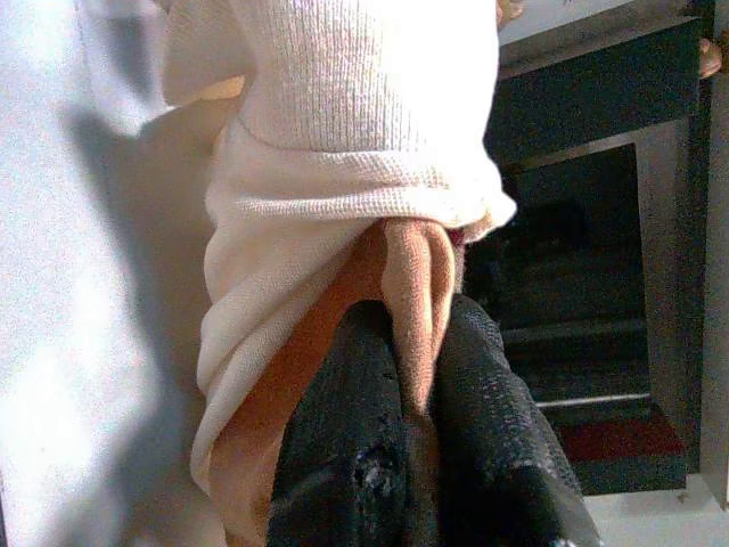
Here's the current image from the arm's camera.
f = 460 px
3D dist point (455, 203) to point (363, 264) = 2.1 cm
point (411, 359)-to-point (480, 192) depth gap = 2.3 cm
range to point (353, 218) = 8.1 cm
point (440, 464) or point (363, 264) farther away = point (363, 264)
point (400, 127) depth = 7.9 cm
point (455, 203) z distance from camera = 8.1 cm
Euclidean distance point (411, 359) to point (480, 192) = 4.0 cm
